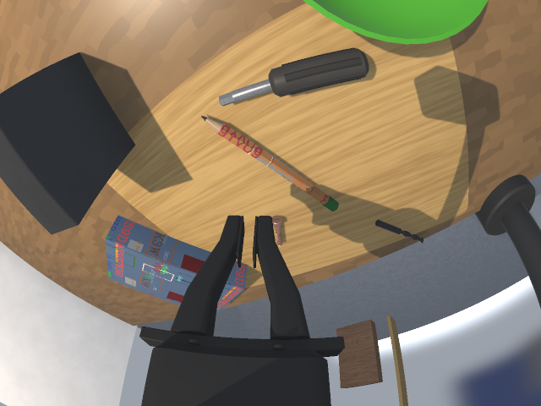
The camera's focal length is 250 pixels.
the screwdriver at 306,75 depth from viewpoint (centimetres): 13.3
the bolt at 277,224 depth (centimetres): 23.8
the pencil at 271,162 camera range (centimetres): 19.1
